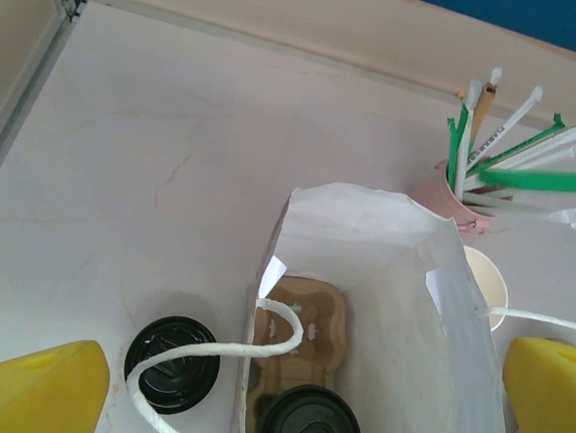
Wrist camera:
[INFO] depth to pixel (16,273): 43.1 cm.
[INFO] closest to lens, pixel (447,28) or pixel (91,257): Pixel (91,257).
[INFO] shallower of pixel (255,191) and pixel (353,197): Pixel (353,197).
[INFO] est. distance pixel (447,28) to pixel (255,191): 38.8 cm.
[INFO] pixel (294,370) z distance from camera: 41.3 cm.
